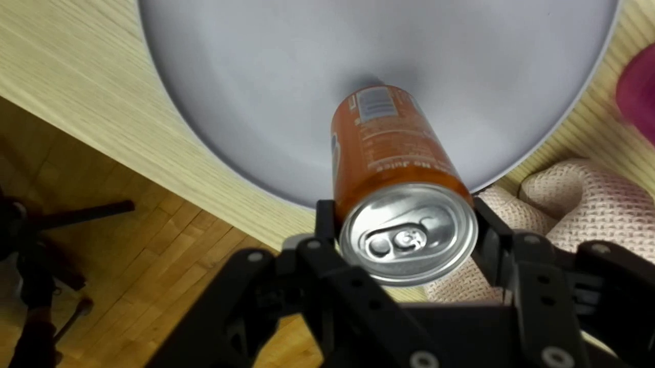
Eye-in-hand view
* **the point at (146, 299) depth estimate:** 59.9 inches.
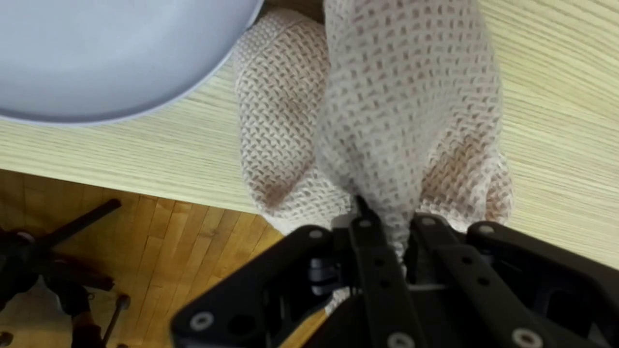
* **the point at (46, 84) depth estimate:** 8.0 inches.
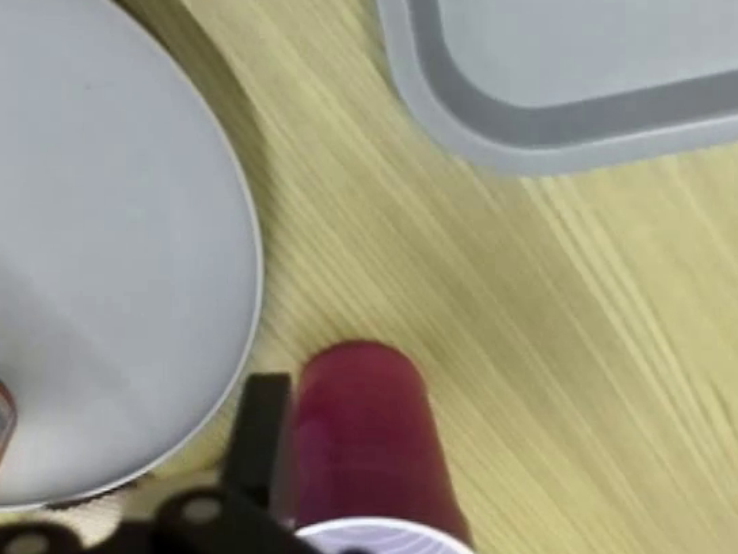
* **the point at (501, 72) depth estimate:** 13.9 inches.
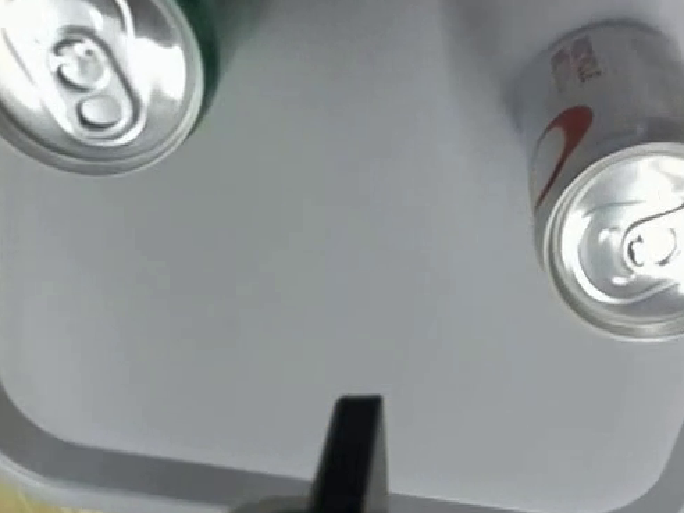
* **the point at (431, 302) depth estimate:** 14.8 inches.
